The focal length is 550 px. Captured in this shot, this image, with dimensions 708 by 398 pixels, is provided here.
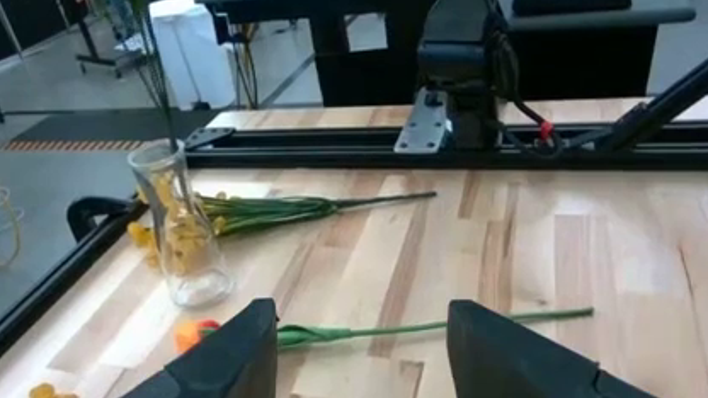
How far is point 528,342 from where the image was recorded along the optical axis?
0.086 m

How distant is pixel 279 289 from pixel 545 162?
1.020ft

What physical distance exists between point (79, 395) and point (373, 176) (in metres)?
0.372

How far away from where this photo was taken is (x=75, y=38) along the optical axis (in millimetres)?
5152

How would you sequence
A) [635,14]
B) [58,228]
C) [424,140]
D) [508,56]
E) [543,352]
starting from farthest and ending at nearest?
[58,228]
[635,14]
[424,140]
[508,56]
[543,352]

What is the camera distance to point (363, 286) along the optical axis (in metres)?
0.475

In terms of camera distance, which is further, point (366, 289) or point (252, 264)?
point (252, 264)

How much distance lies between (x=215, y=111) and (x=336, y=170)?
2.805m

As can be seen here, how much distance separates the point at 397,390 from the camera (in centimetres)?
37.6

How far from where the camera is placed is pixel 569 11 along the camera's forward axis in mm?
814

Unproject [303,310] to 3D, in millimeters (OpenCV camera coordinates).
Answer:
(-43, 94, 458)

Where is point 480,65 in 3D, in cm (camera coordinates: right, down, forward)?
(12.1, -12.8, 54.6)

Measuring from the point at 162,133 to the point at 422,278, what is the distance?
2876 mm

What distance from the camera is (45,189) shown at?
105.48 inches

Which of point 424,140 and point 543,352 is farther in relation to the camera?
point 424,140

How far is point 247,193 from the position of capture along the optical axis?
64.2cm

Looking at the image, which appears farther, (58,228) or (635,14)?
(58,228)

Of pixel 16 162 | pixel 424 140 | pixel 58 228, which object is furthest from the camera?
pixel 16 162

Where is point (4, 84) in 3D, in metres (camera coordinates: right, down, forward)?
(-2.874, -0.947, 4.353)

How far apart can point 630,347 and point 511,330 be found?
34.4 cm

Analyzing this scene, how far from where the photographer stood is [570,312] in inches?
16.35

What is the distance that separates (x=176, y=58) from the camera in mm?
3185

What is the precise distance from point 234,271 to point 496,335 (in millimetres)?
450
